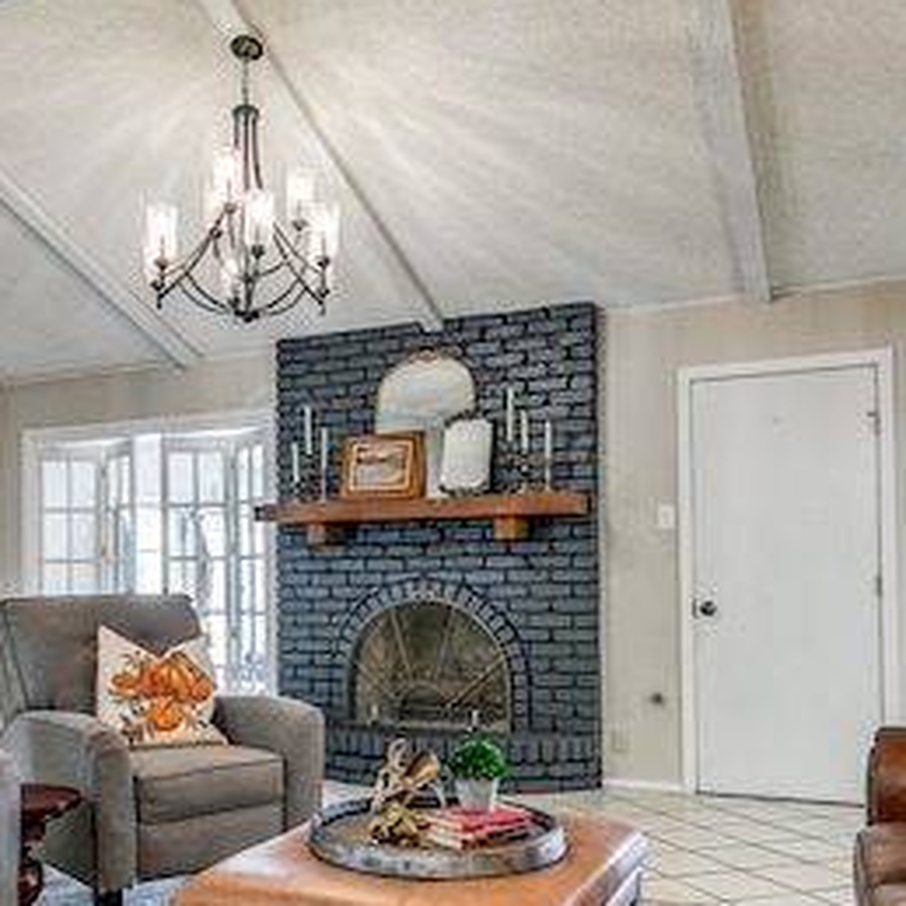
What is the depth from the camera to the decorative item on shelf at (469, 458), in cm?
490.6
